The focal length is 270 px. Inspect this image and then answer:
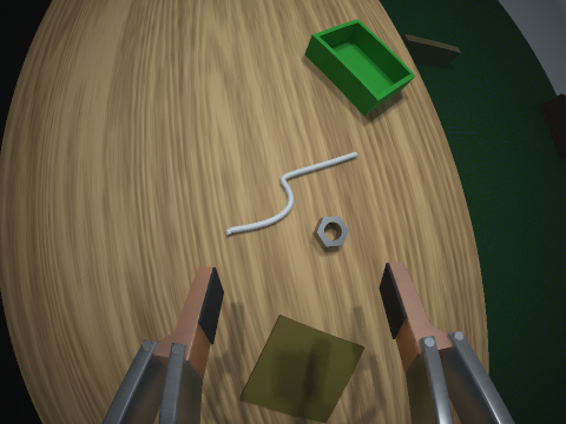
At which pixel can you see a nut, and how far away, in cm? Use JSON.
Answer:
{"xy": [339, 231], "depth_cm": 23.6}

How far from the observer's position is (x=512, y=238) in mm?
1420

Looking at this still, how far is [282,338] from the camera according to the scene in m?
0.212

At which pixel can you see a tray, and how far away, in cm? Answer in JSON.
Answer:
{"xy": [363, 59], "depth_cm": 28.8}

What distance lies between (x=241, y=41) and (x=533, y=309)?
8.198 ft

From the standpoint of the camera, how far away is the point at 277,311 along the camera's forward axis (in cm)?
22.1

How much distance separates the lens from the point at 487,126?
156.6 centimetres

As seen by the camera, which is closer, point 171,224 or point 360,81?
point 171,224

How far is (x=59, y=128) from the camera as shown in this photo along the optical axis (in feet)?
0.697

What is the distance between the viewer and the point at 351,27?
26.6 cm

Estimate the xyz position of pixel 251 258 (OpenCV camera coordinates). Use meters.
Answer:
(-0.027, 0.040, 0.226)

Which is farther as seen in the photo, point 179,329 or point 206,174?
point 206,174

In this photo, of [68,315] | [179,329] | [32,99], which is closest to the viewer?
[179,329]

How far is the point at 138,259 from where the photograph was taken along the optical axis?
20.9 cm

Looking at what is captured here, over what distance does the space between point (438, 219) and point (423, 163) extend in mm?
67

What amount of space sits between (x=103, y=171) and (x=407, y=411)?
403mm

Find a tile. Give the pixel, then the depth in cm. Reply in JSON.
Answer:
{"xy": [302, 371], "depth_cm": 20.9}

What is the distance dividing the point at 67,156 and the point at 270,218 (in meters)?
0.220

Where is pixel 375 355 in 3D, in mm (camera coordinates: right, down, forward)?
(89, 141, 227)

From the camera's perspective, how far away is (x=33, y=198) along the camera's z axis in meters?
0.196
